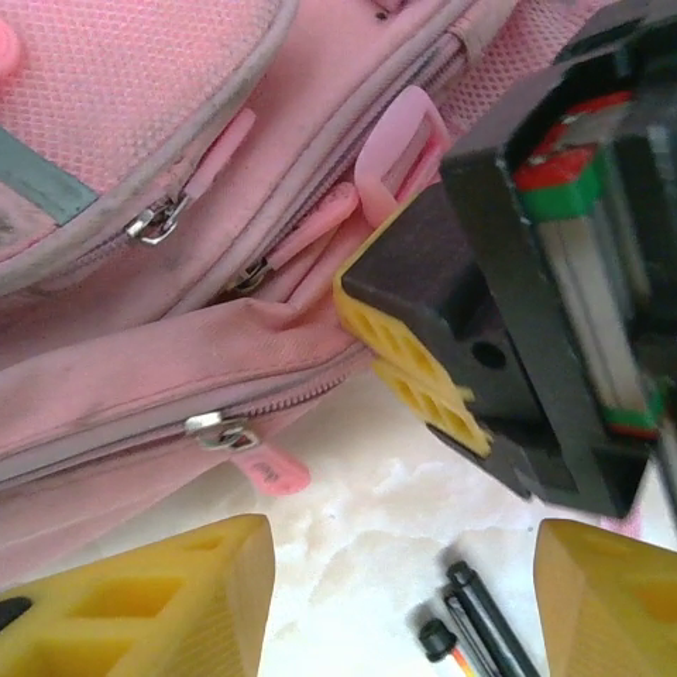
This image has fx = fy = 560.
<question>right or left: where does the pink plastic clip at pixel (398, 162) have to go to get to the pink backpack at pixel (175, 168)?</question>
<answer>left</answer>
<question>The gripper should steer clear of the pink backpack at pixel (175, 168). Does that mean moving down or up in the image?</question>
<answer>down</answer>
